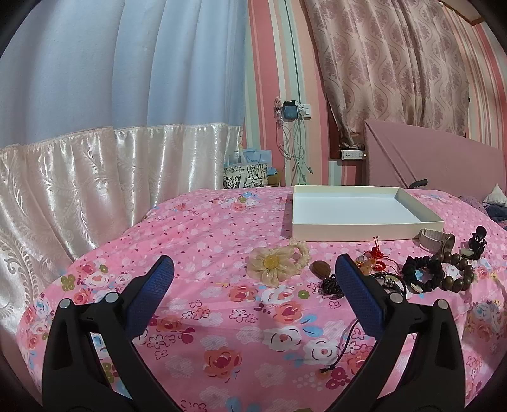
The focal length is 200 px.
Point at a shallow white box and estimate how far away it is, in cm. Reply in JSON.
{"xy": [326, 213], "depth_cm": 42.5}
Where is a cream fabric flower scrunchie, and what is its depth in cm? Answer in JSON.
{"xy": [272, 266], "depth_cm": 24.7}
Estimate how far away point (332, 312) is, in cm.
17.8
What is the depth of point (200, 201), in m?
0.542
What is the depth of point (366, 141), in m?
1.004
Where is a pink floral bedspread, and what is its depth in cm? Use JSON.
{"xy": [224, 342], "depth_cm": 15.3}
